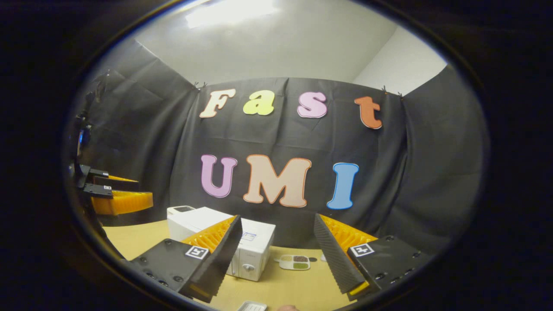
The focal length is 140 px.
Of pixel (x=322, y=224) and pixel (x=308, y=165), which sits deeper in the scene?
Pixel (x=308, y=165)
How far would I have to move to get from the compartmented food tray seen at (x=294, y=261) to pixel (x=265, y=181) in a straight line? Report lengths in centimetres.
55.0 centimeters
What's the distance from my viewpoint to the compartmented food tray seen at (x=294, y=261)? Report lengths in centimetres.
52.4 centimeters
Distance between pixel (x=183, y=187) and pixel (x=300, y=192) please
Report lengths in centimetres.
84.8 centimeters
Quick one: pixel (x=300, y=192) nearer the lens than pixel (x=183, y=187)?
Yes
